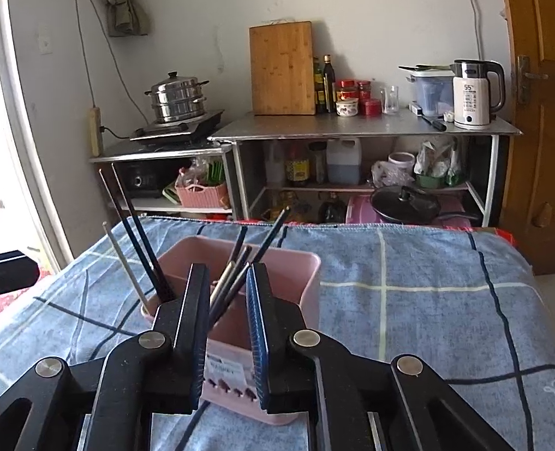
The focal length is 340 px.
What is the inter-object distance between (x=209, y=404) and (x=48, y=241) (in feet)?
4.563

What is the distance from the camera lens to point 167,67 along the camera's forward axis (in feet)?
5.156

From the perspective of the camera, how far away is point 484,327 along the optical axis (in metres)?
0.334

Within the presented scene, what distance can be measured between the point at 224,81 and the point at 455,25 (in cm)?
117.7

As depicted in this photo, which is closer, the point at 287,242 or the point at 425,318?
the point at 425,318

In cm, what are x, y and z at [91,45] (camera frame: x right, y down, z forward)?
(-87.0, -85.5, 125.5)

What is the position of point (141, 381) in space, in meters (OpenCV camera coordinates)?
(-0.028, 0.034, 0.062)

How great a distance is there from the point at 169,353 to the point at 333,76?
1521 millimetres

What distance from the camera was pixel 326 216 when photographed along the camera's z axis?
1651 mm

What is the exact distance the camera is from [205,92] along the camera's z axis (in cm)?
160.3

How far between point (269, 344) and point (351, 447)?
0.117 feet

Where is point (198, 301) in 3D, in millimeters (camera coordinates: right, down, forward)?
(-22, 22, 95)

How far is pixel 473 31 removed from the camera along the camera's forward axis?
3.794 ft

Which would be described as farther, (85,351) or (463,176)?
(463,176)

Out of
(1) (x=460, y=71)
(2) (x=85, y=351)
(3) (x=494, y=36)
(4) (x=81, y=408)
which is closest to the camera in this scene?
(4) (x=81, y=408)

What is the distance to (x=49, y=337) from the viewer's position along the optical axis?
0.373 m

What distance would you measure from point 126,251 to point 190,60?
1.318 metres

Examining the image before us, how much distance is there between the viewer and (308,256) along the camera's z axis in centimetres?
28.8

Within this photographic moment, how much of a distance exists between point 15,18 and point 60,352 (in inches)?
52.74

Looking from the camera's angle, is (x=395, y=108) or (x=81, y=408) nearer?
(x=81, y=408)

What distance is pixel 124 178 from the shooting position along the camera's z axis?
1533mm

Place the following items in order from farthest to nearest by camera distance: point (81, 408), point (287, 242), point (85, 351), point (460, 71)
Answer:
point (460, 71) → point (287, 242) → point (85, 351) → point (81, 408)

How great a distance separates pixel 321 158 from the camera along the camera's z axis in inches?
59.57
